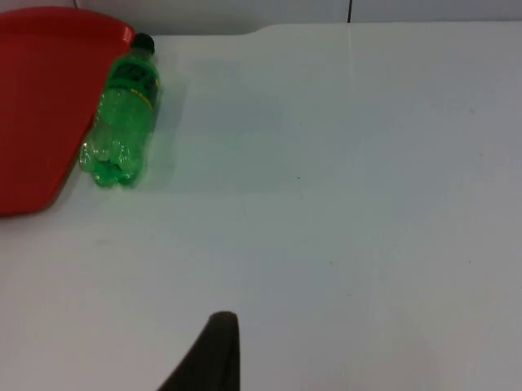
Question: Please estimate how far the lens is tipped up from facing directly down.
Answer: 42°.

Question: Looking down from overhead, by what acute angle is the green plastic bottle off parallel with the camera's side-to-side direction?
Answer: 84°.

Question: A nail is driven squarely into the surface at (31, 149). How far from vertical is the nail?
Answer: 1°.

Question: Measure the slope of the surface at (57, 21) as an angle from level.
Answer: 69°.

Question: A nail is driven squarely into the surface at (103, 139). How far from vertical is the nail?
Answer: 9°.

